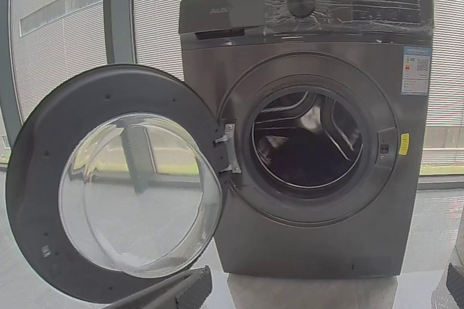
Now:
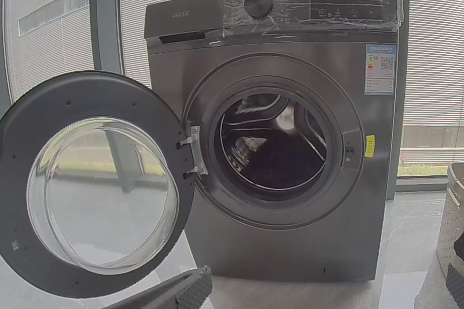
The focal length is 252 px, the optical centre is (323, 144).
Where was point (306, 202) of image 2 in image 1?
[339, 199]
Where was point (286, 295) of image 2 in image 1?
[314, 292]
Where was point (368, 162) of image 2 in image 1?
[402, 160]
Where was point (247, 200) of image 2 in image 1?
[280, 198]
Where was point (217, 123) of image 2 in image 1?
[252, 121]
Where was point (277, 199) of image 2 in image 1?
[310, 196]
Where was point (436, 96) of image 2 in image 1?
[450, 97]
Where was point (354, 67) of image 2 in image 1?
[392, 68]
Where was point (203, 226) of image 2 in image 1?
[232, 225]
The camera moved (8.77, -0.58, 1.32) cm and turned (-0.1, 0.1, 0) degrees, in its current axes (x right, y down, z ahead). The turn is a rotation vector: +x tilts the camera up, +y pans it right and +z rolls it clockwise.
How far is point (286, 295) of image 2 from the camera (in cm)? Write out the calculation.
Match in image 1: (314, 292)
Lens distortion: too large to triangulate
Estimated depth ≈ 71.7 cm
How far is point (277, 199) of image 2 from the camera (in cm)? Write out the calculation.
Match in image 1: (310, 196)
Lens distortion: small
With the camera's turn undone = (310, 196) rotated by (0.1, -0.1, 0) degrees = (310, 196)
Shift in x = 310 - 277 = 33 px
Pixels from centre = 310 - 323 = -13 px
Depth = (focal length × move right - pixels from centre × move ahead) / shift = (252 × 8.77 - (-13) × 1.32) / 33 = (2210.04 - (-17.16)) / 33 = 2227.2 / 33 = 67.5 cm
